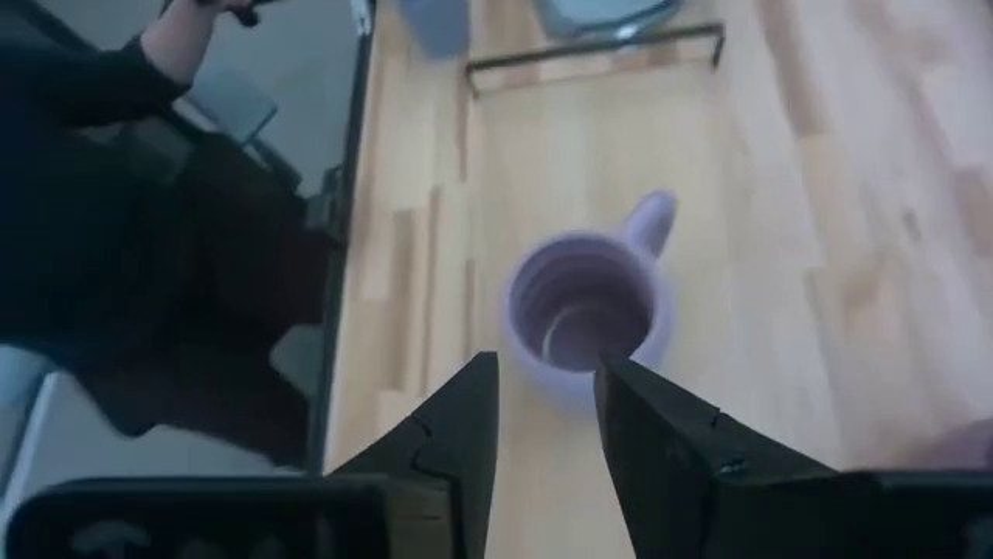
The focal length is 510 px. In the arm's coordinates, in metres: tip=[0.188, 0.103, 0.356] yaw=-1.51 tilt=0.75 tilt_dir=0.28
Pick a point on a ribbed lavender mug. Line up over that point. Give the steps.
Ribbed lavender mug: pixel (556, 297)
Going straight down, the gripper lands at: (594, 450)
Error right in the image ≈ -0.012 m
Error up in the image ≈ 0.073 m
Image right, in the arm's axes = (cos(yaw), sin(yaw)) = (cos(-1.51), sin(-1.51)) = (0.061, -0.998)
Image up, in the arm's axes = (-sin(yaw), cos(yaw)) = (0.998, 0.061)
Move = error right × image right + error up × image up = -0.012 × (0.061, -0.998) + 0.073 × (0.998, 0.061) = (0.072, 0.016) m
Target = tip + move = (0.188, 0.103) + (0.072, 0.016) = (0.260, 0.119) m
Length of the move = √(0.072² + 0.016²) = 0.074 m
Lined up before the move (within 0.02 m)? 0.074 ≥ 0.02, so no
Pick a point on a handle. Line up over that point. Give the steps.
Handle: pixel (649, 219)
Going straight down, the gripper lands at: (594, 450)
Error right in the image ≈ 0.041 m
Error up in the image ≈ 0.102 m
Image right, in the arm's axes = (cos(yaw), sin(yaw)) = (cos(-1.51), sin(-1.51)) = (0.061, -0.998)
Image up, in the arm's axes = (-sin(yaw), cos(yaw)) = (0.998, 0.061)
Move = error right × image right + error up × image up = 0.041 × (0.061, -0.998) + 0.102 × (0.998, 0.061) = (0.104, -0.035) m
Target = tip + move = (0.188, 0.103) + (0.104, -0.035) = (0.292, 0.068) m
Length of the move = √(0.104² + (-0.035)²) = 0.110 m
Lined up before the move (within 0.02 m)? 0.110 ≥ 0.02, so no
